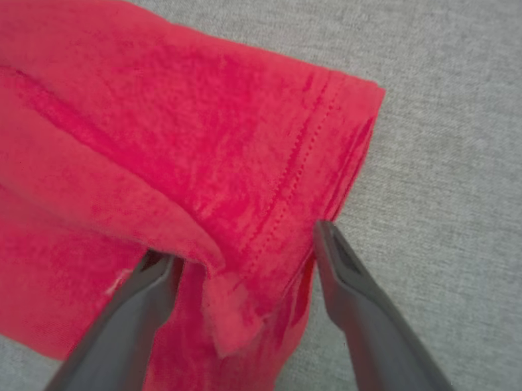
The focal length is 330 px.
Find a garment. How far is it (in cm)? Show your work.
Position in the image: (57, 135)
Edges: (0, 332), (109, 0)
Size in the image = √((109 − 0)² + (332 − 0)²) = 349 px
True size ≈ 14.5 cm
Depth = focal length × true size ÷ size in the image = 330 × 14.5 ÷ 349 = 13.7 cm
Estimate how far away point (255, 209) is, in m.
0.117
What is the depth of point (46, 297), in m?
0.130
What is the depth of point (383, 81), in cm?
12.6
